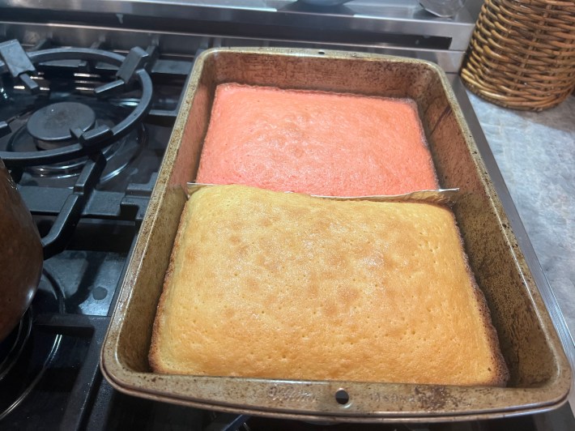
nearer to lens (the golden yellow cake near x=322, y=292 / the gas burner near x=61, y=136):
golden yellow cake
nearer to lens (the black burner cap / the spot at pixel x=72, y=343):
spot at pixel x=72, y=343
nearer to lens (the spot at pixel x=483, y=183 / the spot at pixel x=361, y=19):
spot at pixel x=483, y=183
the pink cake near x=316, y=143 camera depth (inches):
19.1
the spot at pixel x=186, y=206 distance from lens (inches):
17.4
